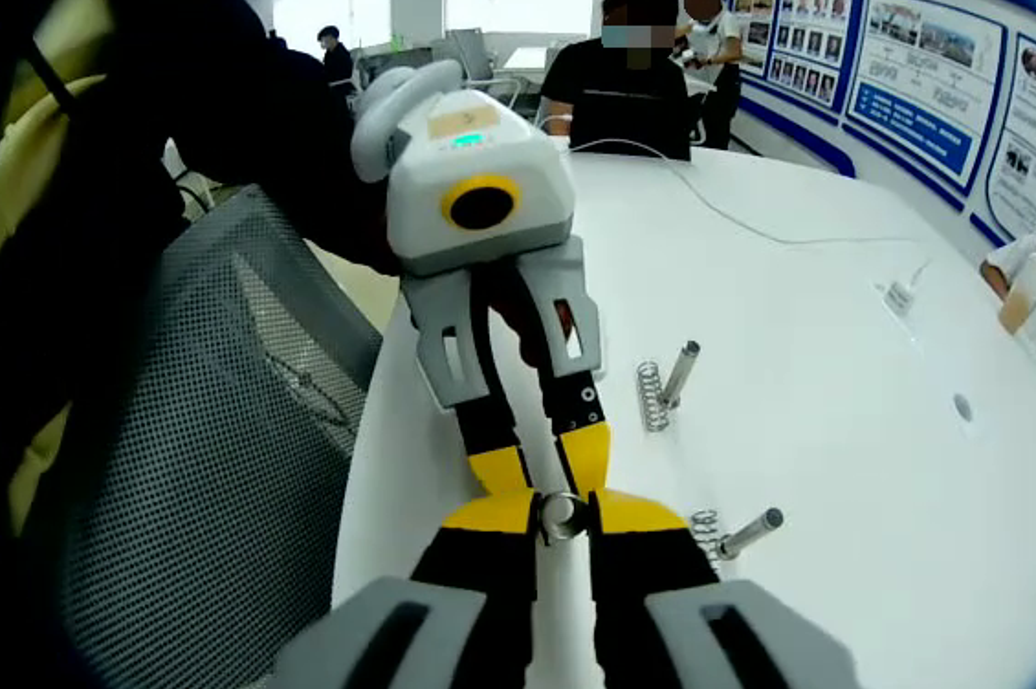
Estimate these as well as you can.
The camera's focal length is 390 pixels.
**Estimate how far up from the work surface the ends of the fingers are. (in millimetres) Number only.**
95

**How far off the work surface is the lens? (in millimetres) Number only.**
224

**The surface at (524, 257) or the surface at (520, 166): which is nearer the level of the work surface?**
surface at (524, 257)

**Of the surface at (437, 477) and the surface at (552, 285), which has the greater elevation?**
surface at (552, 285)

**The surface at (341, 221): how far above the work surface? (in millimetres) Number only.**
96

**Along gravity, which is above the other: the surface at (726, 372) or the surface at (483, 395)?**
surface at (483, 395)

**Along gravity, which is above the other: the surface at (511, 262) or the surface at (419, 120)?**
surface at (419, 120)

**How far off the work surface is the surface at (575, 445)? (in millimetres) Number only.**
84

